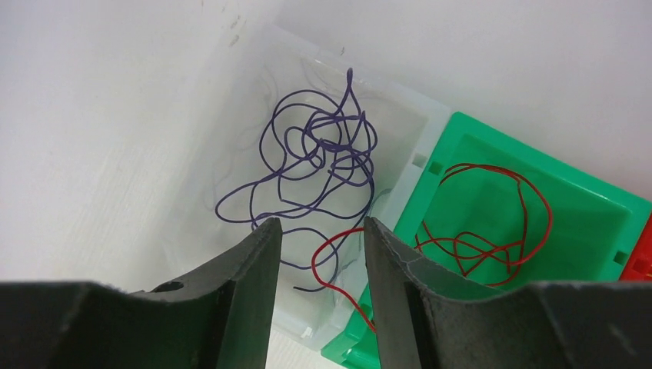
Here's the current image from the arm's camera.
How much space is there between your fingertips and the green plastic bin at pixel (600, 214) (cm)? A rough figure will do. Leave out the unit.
17
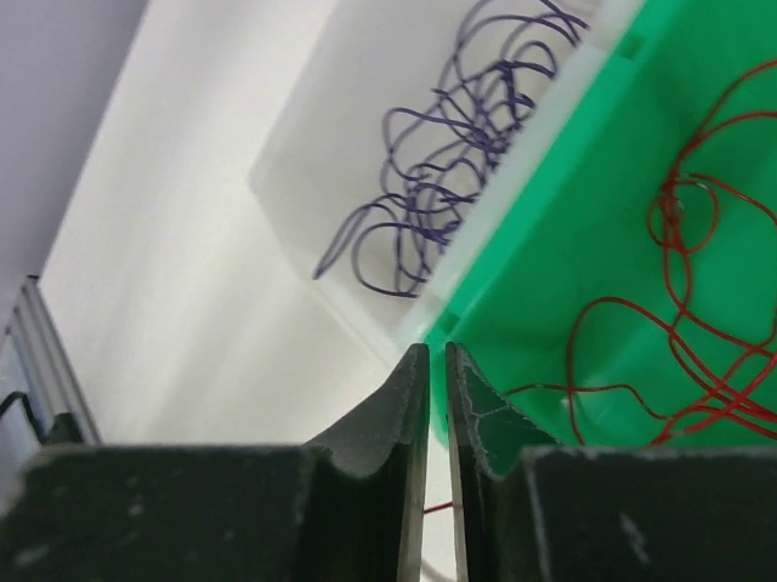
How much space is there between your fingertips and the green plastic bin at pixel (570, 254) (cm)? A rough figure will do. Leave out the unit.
5
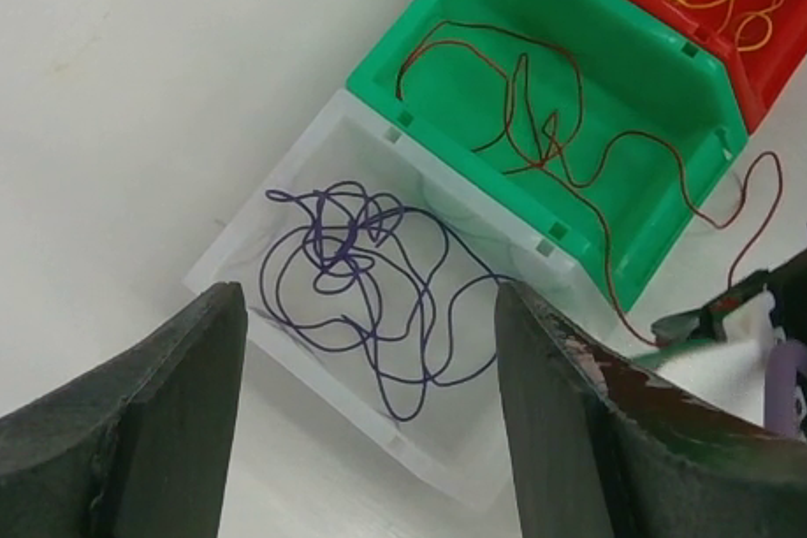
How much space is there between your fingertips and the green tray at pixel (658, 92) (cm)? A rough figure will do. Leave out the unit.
31
